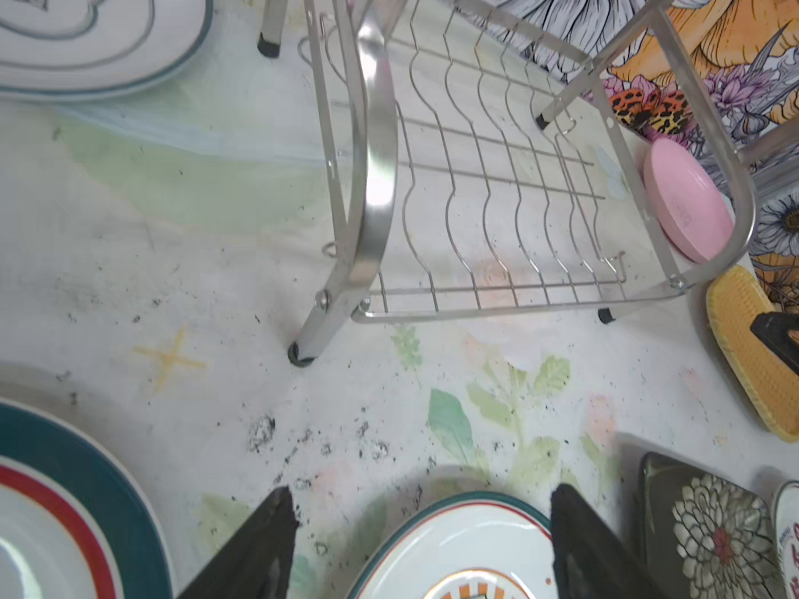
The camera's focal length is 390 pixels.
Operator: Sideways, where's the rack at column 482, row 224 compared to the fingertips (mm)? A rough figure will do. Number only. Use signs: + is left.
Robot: -56
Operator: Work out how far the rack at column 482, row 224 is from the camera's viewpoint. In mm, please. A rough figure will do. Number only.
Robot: 352
